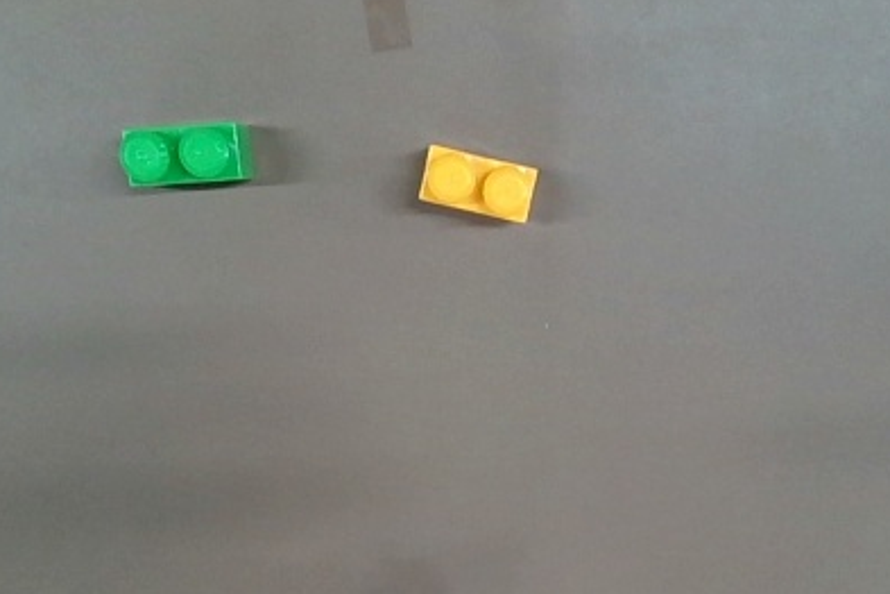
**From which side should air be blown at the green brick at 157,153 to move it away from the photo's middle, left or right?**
right

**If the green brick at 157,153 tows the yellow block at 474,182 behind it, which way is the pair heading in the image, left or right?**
left

